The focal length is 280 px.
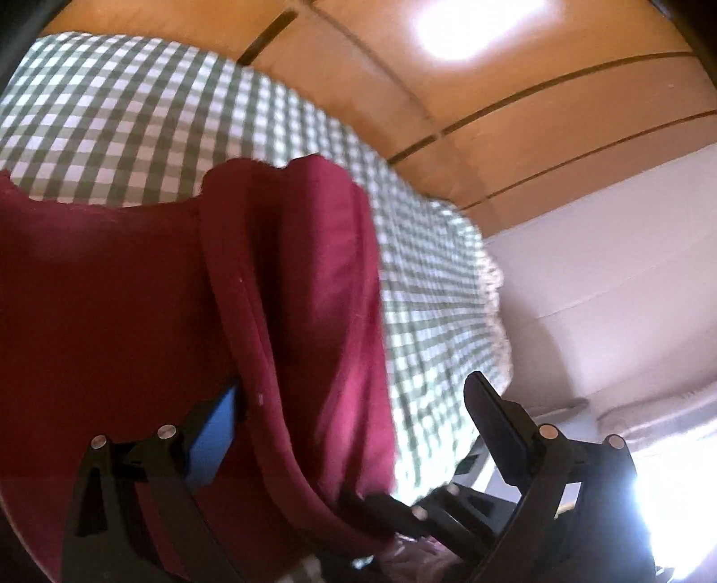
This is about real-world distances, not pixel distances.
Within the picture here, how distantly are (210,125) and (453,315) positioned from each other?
0.549 m

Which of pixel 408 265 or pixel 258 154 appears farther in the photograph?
pixel 408 265

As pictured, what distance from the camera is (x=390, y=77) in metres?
0.343

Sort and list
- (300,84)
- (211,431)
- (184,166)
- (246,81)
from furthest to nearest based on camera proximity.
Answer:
(300,84), (246,81), (184,166), (211,431)

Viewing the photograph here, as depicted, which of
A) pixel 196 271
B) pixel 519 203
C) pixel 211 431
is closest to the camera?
pixel 211 431

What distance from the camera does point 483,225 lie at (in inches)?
40.87

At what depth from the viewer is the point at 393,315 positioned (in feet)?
1.235

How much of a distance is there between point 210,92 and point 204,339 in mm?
273

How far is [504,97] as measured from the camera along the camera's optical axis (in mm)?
384

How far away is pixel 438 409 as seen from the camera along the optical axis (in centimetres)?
40.9

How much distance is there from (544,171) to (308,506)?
39.28 inches

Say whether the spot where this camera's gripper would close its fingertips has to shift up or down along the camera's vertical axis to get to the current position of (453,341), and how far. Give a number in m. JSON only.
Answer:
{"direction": "down", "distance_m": 0.047}

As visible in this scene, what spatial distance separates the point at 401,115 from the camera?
43.7cm

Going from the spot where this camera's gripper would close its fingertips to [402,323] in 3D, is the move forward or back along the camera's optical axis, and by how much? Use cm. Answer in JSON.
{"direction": "forward", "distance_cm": 26.0}

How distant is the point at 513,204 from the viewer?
884mm

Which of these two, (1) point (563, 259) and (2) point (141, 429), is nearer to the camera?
(2) point (141, 429)

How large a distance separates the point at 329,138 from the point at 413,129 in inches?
8.72

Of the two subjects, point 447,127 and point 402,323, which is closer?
point 402,323

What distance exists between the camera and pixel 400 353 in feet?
1.204

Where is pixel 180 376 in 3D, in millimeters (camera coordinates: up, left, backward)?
(-42, 99, -129)

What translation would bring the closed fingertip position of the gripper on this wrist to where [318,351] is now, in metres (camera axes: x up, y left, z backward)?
(0.011, 0.018, -0.002)

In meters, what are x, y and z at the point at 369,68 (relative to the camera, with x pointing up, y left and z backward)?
(0.364, -0.021, -0.319)

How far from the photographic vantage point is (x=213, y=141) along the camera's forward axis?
0.213 metres

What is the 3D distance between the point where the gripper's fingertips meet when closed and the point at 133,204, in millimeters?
202

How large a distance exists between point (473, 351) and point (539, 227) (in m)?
0.809

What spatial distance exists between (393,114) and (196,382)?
52.3cm

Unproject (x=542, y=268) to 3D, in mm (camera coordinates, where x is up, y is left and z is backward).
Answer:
(144, -819, -1020)
